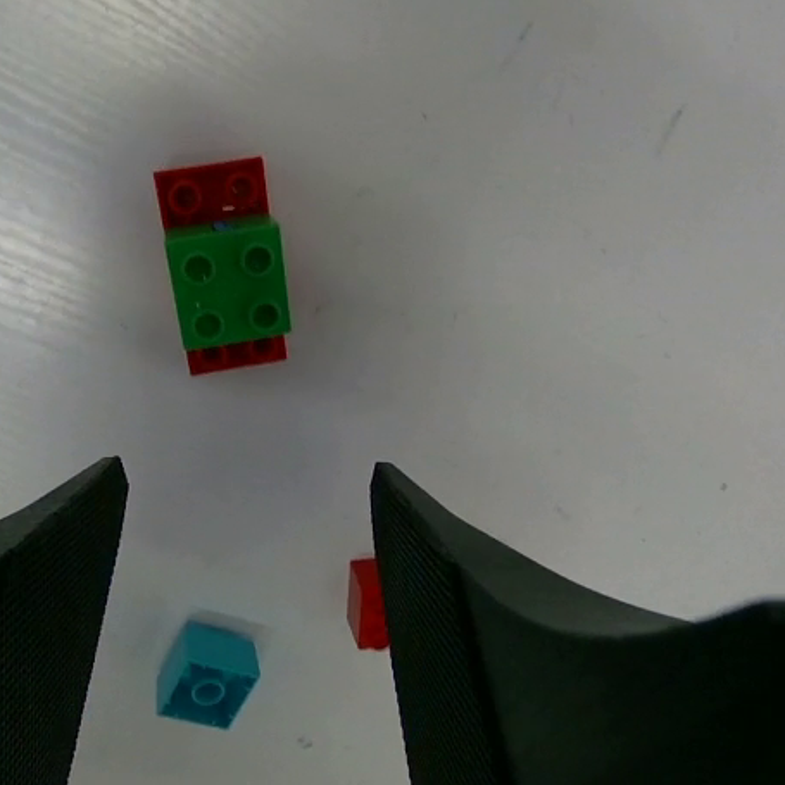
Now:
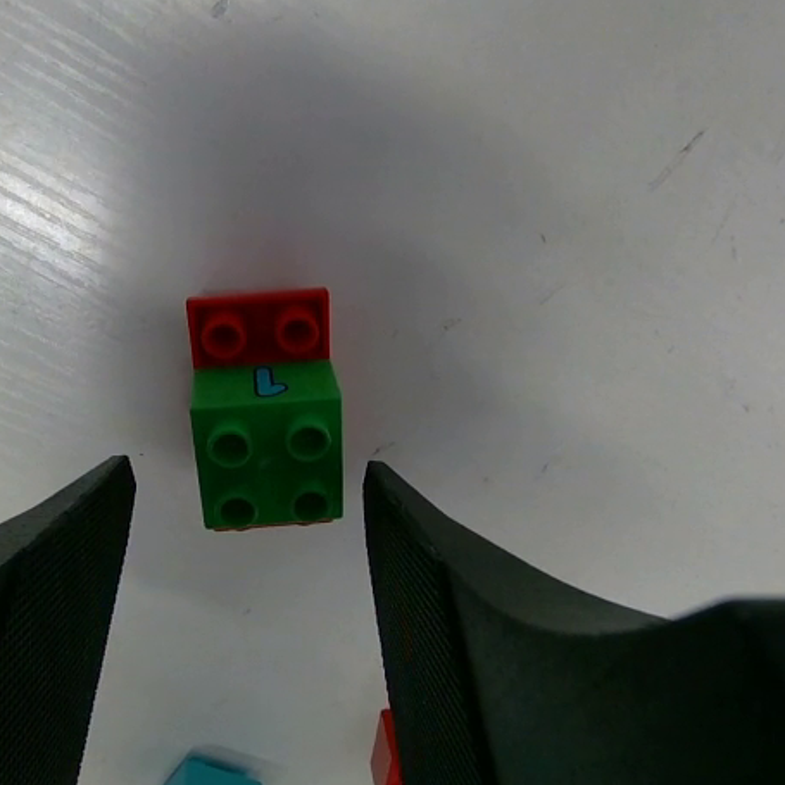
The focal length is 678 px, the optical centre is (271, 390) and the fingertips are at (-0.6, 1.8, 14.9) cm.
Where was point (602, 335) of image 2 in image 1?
[481, 193]
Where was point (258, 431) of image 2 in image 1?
[218, 253]
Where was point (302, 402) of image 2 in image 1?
[250, 232]
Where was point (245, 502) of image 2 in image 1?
[214, 316]
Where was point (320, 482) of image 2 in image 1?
[270, 295]
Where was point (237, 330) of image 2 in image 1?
[194, 190]
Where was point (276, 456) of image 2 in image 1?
[234, 273]
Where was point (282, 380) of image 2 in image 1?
[233, 223]
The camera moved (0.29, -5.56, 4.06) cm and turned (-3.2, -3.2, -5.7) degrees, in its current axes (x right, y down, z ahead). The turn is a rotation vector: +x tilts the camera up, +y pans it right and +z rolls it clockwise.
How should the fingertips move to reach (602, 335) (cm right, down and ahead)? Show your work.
Same point in image 1: (481, 193)
Lens distortion: small
With the camera's turn undone = (481, 193) rotated by (3.2, 3.2, 5.7) degrees = (549, 172)
Parallax in y = 172 - 335 = -163 px
Pixels from centre = 172 - 390 = -218 px
Depth = (focal length * move down - pixels from centre * move ahead) / parallax = (678 * (-5.56) - (-218) * 4.06) / (-163) = (-3769.68 - (-885.08)) / (-163) = -2884.6 / (-163) = 17.7 cm
Right of the camera = (x - centre x) * depth / focal length = (602 - 271) * 17.7 / 678 = 8.6 cm
Down from the camera = (y - centre y) * depth / focal length = (335 - 390) * 17.7 / 678 = -1.4 cm
Offset = (right, down, depth) - fingertips = (8.6, -1.4, 17.7) - (-0.6, 1.8, 14.9) = (9.2, -3.2, 2.8) cm
Would closing now pinch that exact spot? no
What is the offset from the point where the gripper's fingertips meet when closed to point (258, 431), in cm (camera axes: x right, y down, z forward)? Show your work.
Same point in image 1: (218, 253)
Lens distortion: small
With the camera's turn undone = (218, 253) rotated by (3.2, 3.2, 5.7) degrees = (271, 211)
Parallax in y = 211 - 431 = -220 px
Pixels from centre = 211 - 390 = -179 px
Depth = (focal length * move down - pixels from centre * move ahead) / parallax = (678 * (-5.56) - (-179) * 4.06) / (-220) = (-3769.68 - (-726.74)) / (-220) = -3042.94 / (-220) = 13.8 cm
Right of the camera = (x - centre x) * depth / focal length = (258 - 271) * 13.8 / 678 = -0.3 cm
Down from the camera = (y - centre y) * depth / focal length = (431 - 390) * 13.8 / 678 = 0.8 cm
Offset = (right, down, depth) - fingertips = (-0.3, 0.8, 13.8) - (-0.6, 1.8, 14.9) = (0.3, -1.0, -1.1) cm
Would closing now pinch that exact spot? maybe
